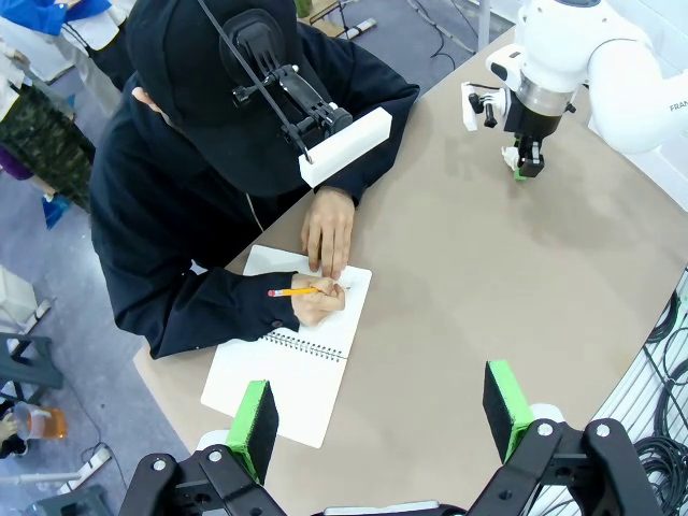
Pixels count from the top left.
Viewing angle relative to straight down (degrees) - 22°
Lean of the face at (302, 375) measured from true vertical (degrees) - 89°
